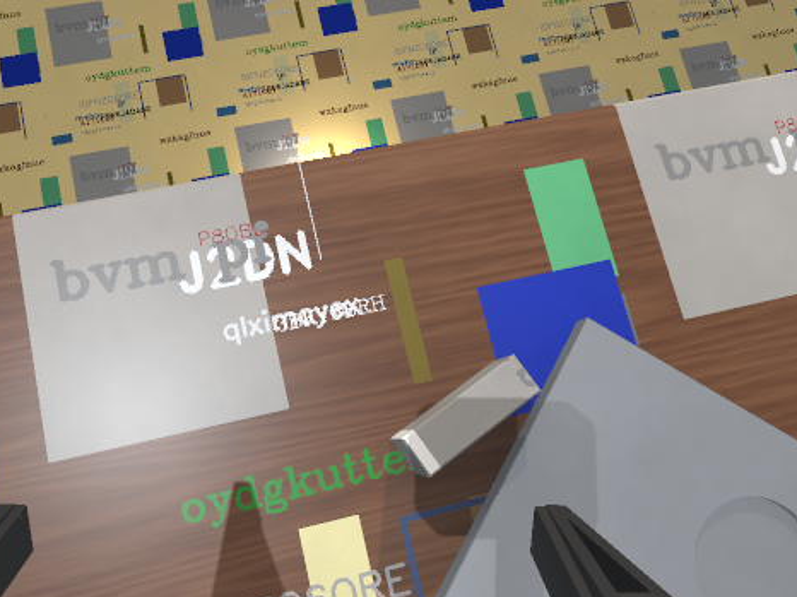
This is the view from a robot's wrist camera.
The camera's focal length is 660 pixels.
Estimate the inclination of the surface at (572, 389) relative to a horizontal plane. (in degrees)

0

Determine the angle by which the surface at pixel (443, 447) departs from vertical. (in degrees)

90

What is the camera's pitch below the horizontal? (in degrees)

75

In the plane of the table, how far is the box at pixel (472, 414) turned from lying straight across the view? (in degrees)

37

